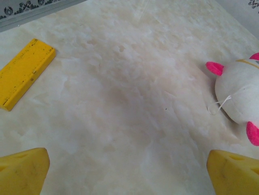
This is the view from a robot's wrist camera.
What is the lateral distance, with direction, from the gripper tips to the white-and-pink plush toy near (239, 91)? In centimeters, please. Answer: Estimate: 16.0 centimeters to the right.
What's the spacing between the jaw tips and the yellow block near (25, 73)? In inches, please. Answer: About 6.2 inches straight-line.
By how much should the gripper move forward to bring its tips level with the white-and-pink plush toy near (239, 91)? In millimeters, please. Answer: 141 millimeters from the fingertips.
